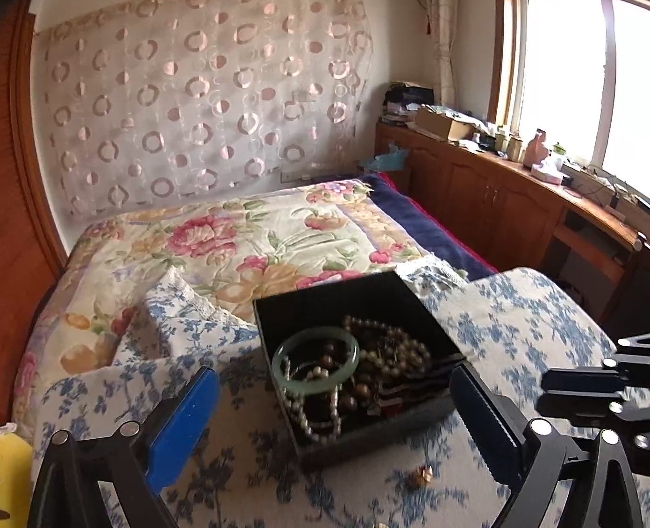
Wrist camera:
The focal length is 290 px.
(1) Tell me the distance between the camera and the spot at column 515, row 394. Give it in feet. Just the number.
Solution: 0.7
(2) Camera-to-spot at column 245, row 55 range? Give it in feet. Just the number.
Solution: 4.6
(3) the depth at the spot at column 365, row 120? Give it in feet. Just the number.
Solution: 6.4
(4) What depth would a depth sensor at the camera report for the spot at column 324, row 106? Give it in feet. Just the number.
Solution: 5.9
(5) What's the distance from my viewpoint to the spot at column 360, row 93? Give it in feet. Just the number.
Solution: 6.0
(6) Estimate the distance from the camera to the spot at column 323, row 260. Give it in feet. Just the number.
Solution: 2.8
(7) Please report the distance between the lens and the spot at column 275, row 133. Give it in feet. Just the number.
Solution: 5.9
